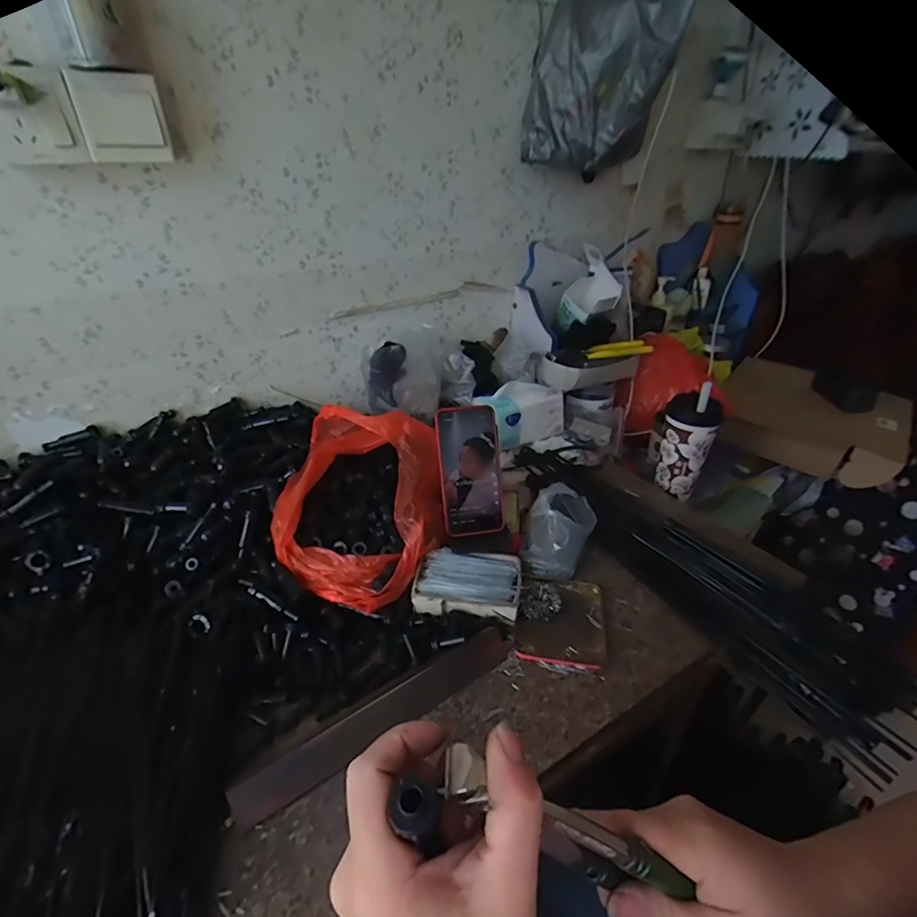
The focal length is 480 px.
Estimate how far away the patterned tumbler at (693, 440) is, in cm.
82.6
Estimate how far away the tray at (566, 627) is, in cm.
57.2
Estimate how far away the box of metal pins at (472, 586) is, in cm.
59.4
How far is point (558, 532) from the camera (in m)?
0.62
